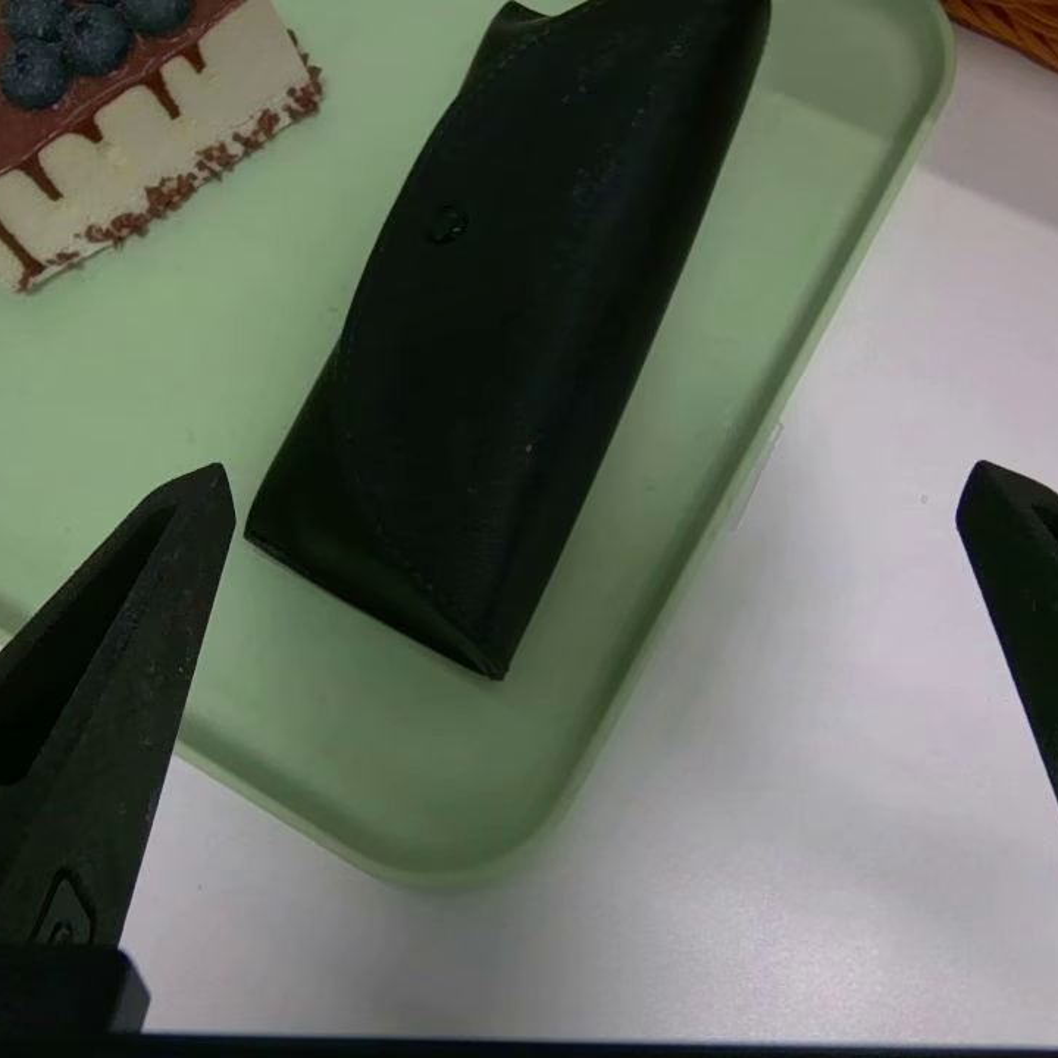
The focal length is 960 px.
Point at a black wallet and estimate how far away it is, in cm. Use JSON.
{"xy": [434, 468], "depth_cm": 19.9}
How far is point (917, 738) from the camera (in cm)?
22.0
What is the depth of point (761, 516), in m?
0.234
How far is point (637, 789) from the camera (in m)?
0.219
